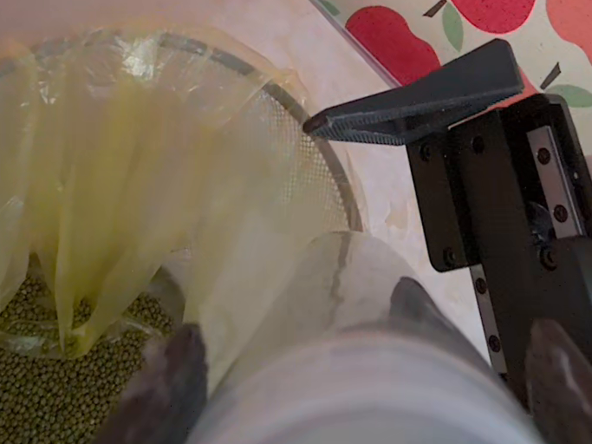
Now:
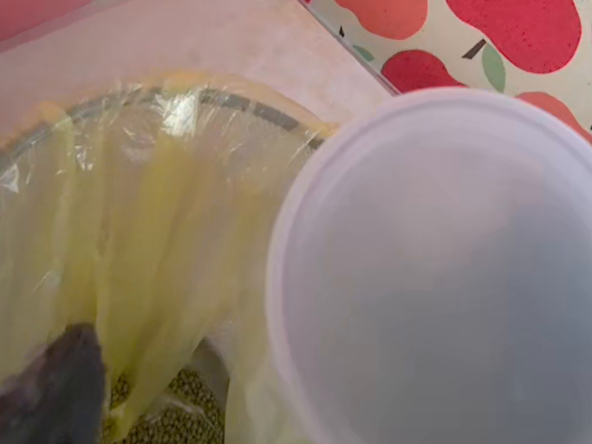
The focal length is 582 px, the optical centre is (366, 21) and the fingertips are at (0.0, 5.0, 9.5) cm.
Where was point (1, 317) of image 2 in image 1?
out of view
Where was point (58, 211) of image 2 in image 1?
[22, 141]
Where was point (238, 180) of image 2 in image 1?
[195, 120]
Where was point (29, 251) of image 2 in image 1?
out of view
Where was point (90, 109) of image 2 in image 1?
[53, 48]
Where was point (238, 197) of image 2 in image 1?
[195, 135]
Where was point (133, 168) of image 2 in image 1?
[94, 104]
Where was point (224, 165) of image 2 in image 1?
[181, 104]
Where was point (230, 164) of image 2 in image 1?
[188, 104]
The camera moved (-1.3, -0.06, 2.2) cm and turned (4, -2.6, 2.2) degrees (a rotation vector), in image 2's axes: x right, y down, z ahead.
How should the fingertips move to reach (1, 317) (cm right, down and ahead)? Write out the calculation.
Match in image 1: out of view, so can't triangulate
Estimated depth: about 26.9 cm
Right of the camera: about -16.9 cm
Down from the camera: about 12.8 cm
Offset = (right, down, depth) - fingertips = (-16.9, 12.8, 26.9) - (0.0, 5.0, 9.5) = (-16.9, 7.8, 17.4) cm
Would closing now pinch that exact spot? no
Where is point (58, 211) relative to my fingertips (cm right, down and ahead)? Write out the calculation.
Match in image 1: (22, 141)
Lens distortion: small, but non-square pixels can throw off triangulation
Estimated depth: about 28.8 cm
Right of the camera: about -15.2 cm
Down from the camera: about 8.8 cm
Offset = (right, down, depth) - fingertips = (-15.2, 8.8, 28.8) - (0.0, 5.0, 9.5) = (-15.2, 3.8, 19.3) cm
Would closing now pinch that exact spot? no
